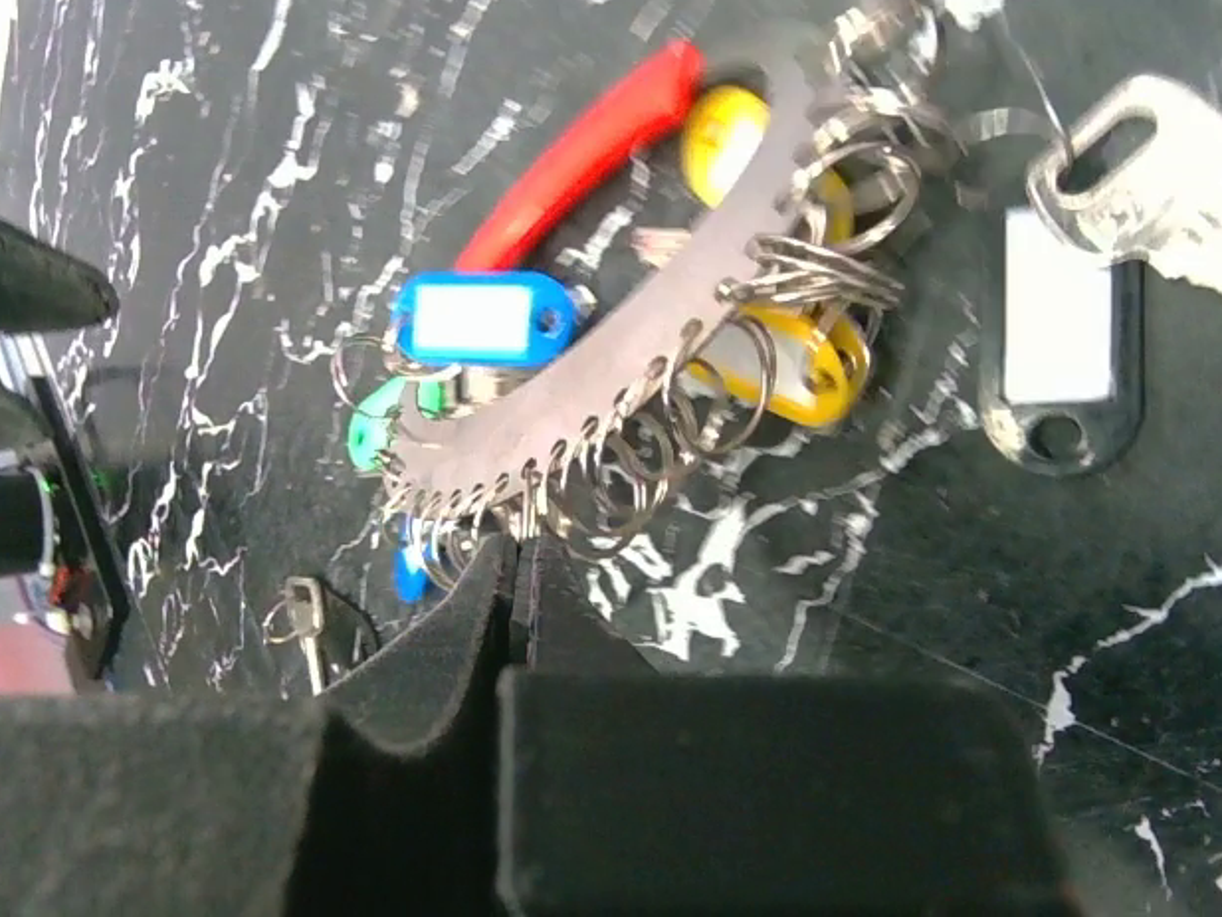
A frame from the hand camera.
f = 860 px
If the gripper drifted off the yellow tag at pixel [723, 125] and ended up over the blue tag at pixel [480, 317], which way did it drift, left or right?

left

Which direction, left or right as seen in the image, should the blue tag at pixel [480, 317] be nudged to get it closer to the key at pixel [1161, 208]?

right

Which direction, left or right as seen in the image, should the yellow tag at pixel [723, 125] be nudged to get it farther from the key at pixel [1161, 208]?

left

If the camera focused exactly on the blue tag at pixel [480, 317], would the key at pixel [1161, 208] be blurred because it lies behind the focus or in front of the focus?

in front of the focus

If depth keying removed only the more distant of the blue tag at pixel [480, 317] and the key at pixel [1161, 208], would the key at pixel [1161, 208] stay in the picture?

yes

